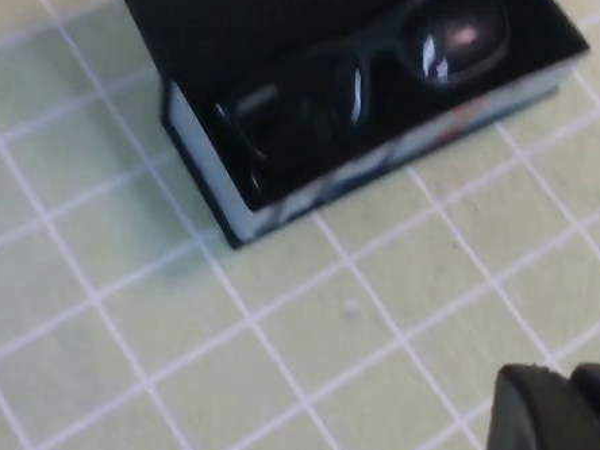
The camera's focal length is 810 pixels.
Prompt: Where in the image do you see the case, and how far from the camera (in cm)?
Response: (214, 176), 32.4 centimetres

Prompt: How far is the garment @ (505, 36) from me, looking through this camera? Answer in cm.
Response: I can't spot any garment.

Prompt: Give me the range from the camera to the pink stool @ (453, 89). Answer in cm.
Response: I don't see any pink stool in this image.

